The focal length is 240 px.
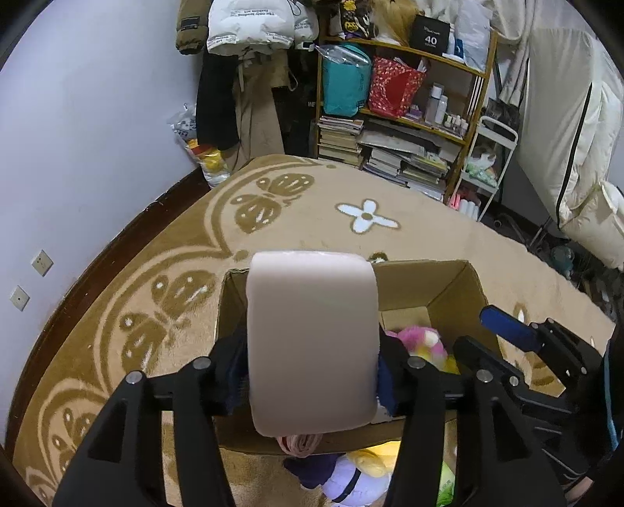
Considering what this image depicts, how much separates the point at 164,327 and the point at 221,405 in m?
0.277

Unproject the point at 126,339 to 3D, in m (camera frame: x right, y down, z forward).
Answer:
(-0.258, 0.120, 0.255)

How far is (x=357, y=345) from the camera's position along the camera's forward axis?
0.082m

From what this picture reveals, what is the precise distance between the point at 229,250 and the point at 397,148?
3.017 feet

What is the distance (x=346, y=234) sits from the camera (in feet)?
1.235

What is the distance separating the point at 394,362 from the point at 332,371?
0.075ft

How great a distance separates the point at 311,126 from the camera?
3.369ft

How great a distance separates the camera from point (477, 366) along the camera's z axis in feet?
0.354

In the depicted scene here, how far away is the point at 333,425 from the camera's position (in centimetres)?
7.8

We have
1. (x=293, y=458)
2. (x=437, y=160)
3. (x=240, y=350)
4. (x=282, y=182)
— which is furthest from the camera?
(x=437, y=160)

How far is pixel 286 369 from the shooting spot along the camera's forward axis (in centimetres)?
7.8

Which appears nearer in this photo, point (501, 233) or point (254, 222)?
point (254, 222)

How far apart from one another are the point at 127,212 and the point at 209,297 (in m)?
0.958

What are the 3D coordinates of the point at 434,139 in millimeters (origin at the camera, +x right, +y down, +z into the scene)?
(569, -519, 889)

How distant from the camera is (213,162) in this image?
3.380 feet

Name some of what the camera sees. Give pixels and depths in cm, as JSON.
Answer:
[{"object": "pink swirl roll cushion", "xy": [312, 339], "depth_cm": 8.0}]

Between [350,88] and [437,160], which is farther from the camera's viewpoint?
[437,160]

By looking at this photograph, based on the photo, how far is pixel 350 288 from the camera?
8.6 centimetres
